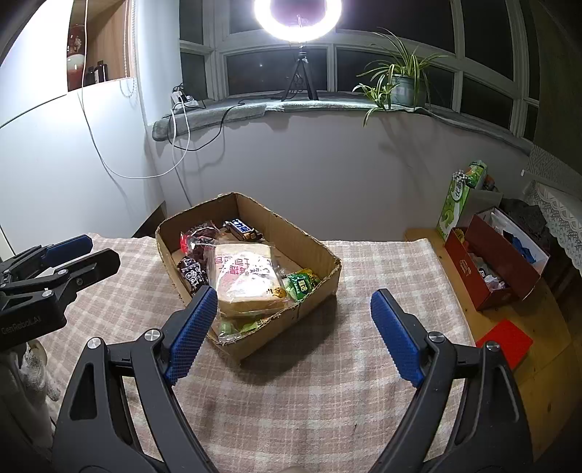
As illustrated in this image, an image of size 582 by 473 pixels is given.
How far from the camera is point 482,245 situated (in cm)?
50.5

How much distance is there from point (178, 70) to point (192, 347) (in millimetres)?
1086

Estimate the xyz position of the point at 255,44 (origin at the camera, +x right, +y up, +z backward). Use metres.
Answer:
(-0.222, 1.102, -0.980)

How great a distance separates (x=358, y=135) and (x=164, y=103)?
29.53 inches

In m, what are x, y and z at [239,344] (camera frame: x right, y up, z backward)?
(-0.048, -0.104, -0.179)

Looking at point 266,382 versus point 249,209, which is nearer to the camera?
point 266,382

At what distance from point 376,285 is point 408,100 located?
0.586m

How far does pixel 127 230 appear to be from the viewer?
0.598 m

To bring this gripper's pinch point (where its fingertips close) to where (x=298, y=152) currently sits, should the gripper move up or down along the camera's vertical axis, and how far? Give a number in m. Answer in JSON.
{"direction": "up", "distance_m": 0.273}

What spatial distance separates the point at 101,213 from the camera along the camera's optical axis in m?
0.475

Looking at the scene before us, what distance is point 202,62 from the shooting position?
0.988m

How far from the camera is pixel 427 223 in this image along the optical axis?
0.769 m

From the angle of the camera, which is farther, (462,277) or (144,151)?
(144,151)

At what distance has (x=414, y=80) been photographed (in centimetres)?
46.6

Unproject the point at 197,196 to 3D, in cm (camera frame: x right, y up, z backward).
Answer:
(-35.7, 12.6, -78.4)

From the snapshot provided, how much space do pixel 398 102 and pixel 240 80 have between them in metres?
1.053

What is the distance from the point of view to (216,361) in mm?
213

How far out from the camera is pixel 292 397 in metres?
0.179

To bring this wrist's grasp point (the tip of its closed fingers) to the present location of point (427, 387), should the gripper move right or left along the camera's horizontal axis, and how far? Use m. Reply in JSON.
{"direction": "right", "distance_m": 0.040}

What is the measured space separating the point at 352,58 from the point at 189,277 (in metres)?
1.398

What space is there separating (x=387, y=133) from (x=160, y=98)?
2.747ft

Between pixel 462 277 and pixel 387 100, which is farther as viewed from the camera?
pixel 462 277

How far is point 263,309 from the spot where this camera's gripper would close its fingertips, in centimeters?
12.1

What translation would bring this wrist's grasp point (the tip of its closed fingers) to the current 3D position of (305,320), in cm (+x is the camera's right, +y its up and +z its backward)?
(1.4, -7.3, -12.8)

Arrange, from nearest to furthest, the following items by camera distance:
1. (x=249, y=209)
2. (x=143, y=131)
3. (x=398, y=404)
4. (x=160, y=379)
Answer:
1. (x=160, y=379)
2. (x=398, y=404)
3. (x=249, y=209)
4. (x=143, y=131)

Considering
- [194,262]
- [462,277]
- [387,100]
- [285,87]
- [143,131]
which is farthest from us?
[285,87]

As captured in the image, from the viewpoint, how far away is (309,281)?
0.916 ft
